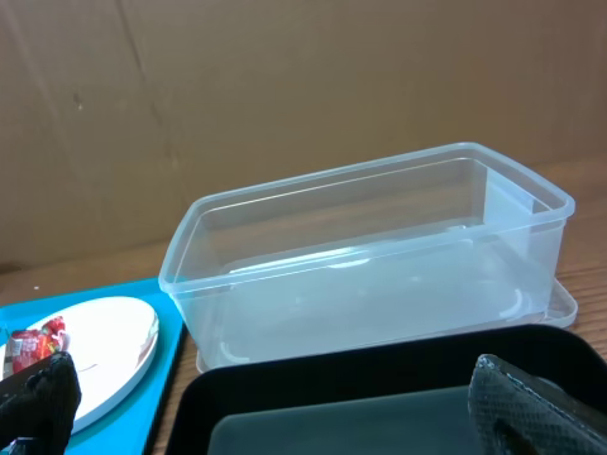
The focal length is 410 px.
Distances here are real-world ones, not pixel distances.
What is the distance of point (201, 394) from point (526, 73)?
22.47 inches

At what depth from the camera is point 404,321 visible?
33.0 centimetres

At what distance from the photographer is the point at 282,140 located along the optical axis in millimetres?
589

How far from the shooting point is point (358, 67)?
1.811 ft

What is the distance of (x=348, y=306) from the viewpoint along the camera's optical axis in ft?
1.05

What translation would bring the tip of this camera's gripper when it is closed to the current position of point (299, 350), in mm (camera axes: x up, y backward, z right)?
(-67, -243, 3)

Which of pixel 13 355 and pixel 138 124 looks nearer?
pixel 13 355

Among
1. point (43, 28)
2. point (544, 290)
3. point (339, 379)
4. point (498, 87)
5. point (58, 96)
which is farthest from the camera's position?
point (498, 87)

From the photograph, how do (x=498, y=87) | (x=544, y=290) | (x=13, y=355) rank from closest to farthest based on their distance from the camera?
(x=544, y=290) < (x=13, y=355) < (x=498, y=87)

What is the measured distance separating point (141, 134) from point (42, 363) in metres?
0.54

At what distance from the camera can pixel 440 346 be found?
290 millimetres

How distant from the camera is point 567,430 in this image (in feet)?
0.22

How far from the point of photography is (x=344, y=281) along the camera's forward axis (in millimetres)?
308

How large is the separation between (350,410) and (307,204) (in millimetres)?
240

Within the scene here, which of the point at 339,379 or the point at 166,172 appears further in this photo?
the point at 166,172

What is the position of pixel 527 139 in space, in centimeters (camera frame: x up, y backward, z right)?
(12.7, -61.4, 32.3)

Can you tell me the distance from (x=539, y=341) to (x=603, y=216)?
0.850 ft

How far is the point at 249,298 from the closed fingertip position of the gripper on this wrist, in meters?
0.22

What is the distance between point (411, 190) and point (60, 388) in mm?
436

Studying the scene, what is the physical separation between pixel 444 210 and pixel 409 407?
25.9cm

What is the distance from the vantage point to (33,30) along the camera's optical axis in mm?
499

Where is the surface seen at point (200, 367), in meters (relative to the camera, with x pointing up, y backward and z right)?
(-0.123, -0.355, -0.091)

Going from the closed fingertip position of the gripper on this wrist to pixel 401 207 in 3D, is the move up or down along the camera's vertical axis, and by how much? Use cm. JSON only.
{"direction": "up", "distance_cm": 5.7}

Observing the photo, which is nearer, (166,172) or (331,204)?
(331,204)

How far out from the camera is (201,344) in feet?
1.09

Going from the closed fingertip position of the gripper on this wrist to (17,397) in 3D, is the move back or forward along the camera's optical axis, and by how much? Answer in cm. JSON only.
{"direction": "back", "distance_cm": 2.5}

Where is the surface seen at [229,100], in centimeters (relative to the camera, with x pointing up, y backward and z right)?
(17.5, -55.8, -10.2)
